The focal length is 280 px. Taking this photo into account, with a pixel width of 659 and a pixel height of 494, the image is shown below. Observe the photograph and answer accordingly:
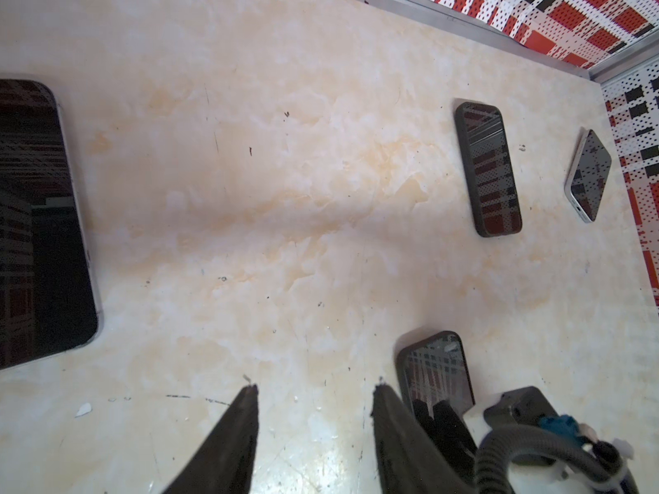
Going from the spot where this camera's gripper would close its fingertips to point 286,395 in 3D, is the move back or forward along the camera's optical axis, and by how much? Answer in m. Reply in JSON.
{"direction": "forward", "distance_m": 0.108}

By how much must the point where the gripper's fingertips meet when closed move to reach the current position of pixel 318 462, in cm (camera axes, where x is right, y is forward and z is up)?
(-0.3, 11.2, -9.9)

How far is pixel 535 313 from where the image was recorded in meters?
0.35

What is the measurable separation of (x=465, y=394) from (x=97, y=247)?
1.051 feet

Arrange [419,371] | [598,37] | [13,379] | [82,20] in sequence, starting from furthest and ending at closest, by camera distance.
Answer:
[598,37], [419,371], [82,20], [13,379]

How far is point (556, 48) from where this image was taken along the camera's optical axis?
0.50m

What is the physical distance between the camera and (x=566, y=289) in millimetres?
390

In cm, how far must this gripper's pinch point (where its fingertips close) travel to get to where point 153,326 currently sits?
13.0

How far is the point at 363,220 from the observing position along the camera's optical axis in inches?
9.94

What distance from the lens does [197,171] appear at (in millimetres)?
195

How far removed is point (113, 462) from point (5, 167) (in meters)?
0.16

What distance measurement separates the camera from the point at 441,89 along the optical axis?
330 mm

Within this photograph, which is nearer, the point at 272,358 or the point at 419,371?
the point at 272,358

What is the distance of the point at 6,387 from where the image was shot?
137 millimetres

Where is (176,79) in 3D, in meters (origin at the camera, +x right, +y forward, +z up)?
(-0.113, 0.197, 0.115)

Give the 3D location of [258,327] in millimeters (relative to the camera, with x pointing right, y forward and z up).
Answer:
(-52, 200, -54)

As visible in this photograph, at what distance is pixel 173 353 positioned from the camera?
173 mm

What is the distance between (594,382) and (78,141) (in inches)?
23.63

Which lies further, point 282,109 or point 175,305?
point 282,109

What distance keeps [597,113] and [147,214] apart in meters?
0.72

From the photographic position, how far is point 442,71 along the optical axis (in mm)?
337

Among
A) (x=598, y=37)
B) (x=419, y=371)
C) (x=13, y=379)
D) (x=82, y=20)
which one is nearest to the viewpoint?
(x=13, y=379)

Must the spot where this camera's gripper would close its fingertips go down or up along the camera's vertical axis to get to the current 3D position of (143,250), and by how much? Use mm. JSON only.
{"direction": "up", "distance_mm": 48}

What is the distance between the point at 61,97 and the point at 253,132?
0.392 ft

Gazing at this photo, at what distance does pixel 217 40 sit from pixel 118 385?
23.9 cm

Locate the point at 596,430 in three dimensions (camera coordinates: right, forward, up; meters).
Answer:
(0.338, 0.373, -0.218)

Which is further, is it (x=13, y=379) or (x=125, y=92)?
(x=125, y=92)
